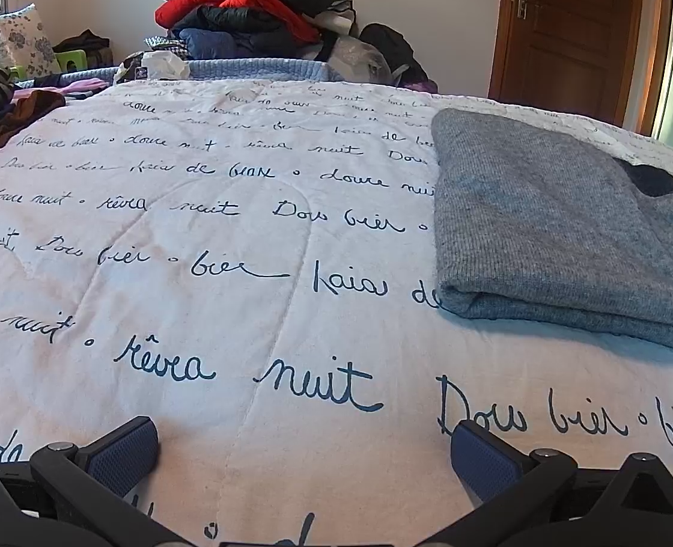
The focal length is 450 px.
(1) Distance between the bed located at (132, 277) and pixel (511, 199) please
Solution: 7.5 in or so.
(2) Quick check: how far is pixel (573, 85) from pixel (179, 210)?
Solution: That's roughly 106.9 in.
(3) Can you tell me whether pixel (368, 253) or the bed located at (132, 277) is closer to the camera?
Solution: The bed located at (132, 277), by the look of it.
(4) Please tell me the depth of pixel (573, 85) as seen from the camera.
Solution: 87.8 in from the camera.
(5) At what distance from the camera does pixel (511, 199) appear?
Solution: I'd say 8.6 in.
